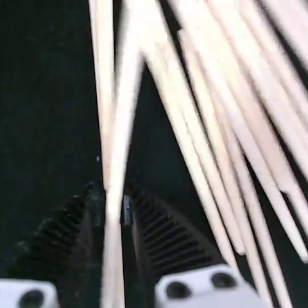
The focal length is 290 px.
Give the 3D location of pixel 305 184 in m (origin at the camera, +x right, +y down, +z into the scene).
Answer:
(0.074, 0.015, 0.150)

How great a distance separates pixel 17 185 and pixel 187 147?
3.05 inches

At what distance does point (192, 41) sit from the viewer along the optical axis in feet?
0.383

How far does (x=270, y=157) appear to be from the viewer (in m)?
0.141

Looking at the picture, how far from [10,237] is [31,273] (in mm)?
62

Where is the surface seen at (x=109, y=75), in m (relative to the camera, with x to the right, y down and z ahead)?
(-0.017, -0.030, 0.111)

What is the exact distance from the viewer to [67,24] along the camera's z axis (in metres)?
0.108

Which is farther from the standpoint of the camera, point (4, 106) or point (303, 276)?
point (303, 276)

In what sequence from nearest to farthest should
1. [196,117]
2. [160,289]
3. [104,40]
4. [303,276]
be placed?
[160,289] < [104,40] < [196,117] < [303,276]

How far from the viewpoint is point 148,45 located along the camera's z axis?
0.374ft

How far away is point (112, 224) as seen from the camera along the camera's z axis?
12.7 centimetres

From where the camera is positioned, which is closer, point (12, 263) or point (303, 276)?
point (12, 263)

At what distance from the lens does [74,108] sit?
0.118 metres

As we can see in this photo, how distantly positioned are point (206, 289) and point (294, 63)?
0.100 m

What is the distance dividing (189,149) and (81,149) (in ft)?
0.159

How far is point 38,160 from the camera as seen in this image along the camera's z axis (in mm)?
123

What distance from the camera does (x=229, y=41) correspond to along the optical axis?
11.9 centimetres
